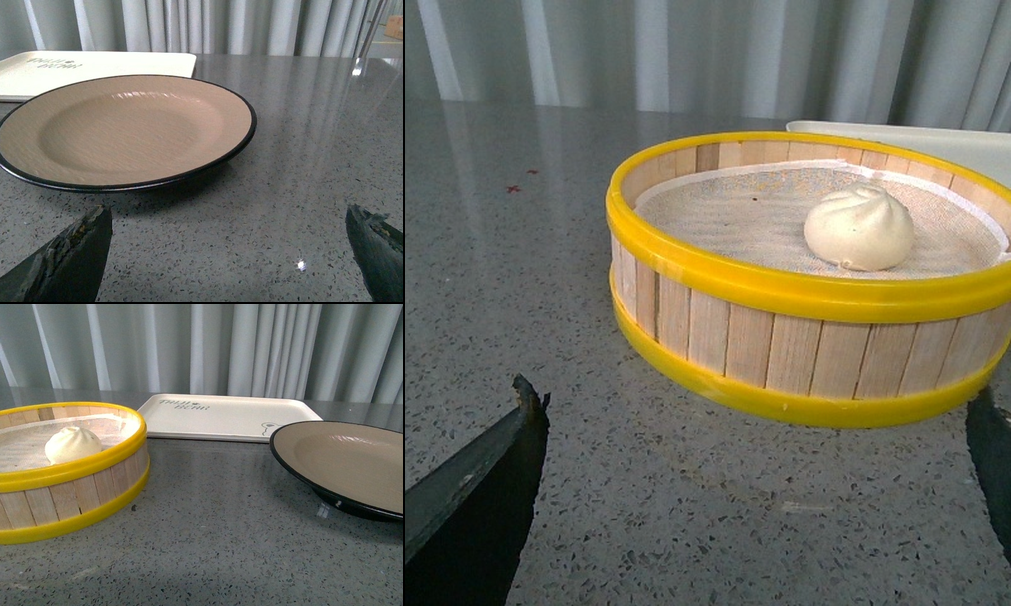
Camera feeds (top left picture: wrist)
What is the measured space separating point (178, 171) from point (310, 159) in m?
0.15

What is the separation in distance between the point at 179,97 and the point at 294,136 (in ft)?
0.46

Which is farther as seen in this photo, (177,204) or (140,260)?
(177,204)

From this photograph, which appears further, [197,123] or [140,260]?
[197,123]

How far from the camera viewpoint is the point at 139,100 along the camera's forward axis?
0.34 m

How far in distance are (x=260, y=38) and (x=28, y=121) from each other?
0.57 meters

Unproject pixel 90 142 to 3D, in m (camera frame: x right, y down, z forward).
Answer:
(-0.107, -0.008, 0.276)

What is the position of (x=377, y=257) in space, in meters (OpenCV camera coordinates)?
(0.051, 0.031, 0.084)

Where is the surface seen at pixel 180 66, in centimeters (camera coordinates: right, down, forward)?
(-4.1, -16.5, 56.2)

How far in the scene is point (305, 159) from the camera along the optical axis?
11.29 inches

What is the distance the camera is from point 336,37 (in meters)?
0.65

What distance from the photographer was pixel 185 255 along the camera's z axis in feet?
0.61

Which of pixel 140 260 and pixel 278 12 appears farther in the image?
pixel 278 12

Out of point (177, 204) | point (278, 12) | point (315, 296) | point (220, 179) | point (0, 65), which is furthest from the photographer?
point (278, 12)

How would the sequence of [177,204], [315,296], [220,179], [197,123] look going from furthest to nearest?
[197,123]
[220,179]
[177,204]
[315,296]

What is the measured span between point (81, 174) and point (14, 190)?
0.274 feet

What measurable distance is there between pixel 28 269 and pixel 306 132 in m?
0.32

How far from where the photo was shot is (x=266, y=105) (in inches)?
16.06

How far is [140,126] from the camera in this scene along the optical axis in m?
0.30

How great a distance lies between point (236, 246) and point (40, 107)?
22.9 centimetres

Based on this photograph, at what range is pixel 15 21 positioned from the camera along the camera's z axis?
2.334ft

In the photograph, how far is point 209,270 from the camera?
0.18 m

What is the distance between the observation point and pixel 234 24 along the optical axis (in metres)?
0.65
